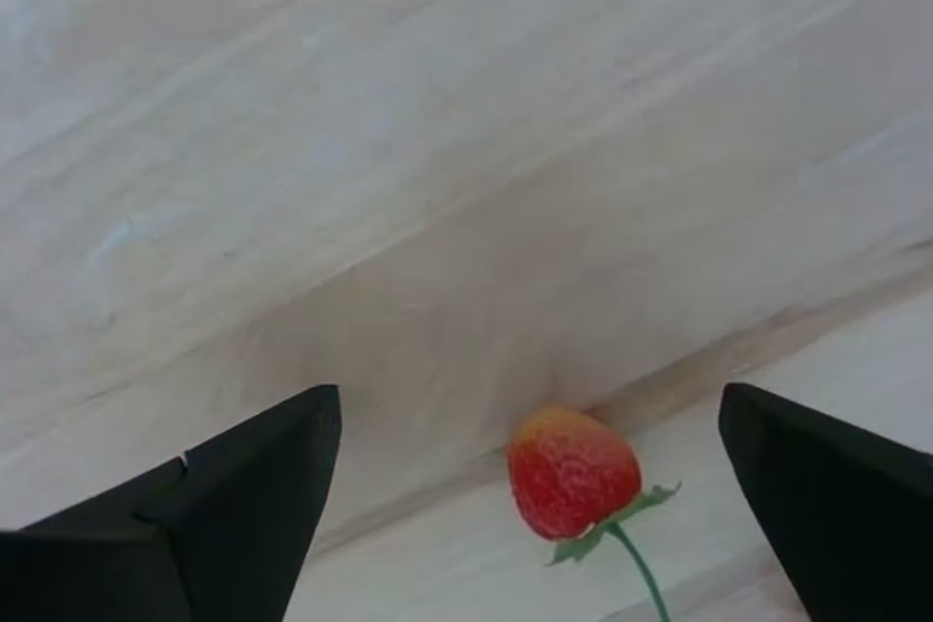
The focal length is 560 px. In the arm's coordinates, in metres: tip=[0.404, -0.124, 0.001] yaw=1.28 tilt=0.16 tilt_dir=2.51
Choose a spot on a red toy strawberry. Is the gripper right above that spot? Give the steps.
Red toy strawberry: at (574, 469)
Spot straight below the gripper: (536, 413)
Gap right in the picture: about 0.005 m
Gap up in the picture: about -0.007 m
Picture right, in the arm's axes = (cos(yaw), sin(yaw)) = (cos(1.28), sin(1.28)) = (0.287, 0.958)
Picture up, in the arm's axes = (-sin(yaw), cos(yaw)) = (-0.958, 0.287)
Move = gap right * picture right + gap up * picture up = 0.005 * (0.287, 0.958) + (-0.007) * (-0.958, 0.287) = (0.008, 0.003) m
New position = tip + move = (0.404, -0.124) + (0.008, 0.003) = (0.412, -0.121) m
Distance to move = sqrt(0.008^2 + 0.003^2) = 0.009 m
Lined up (within 0.02 m)? 0.009 < 0.02, so yes
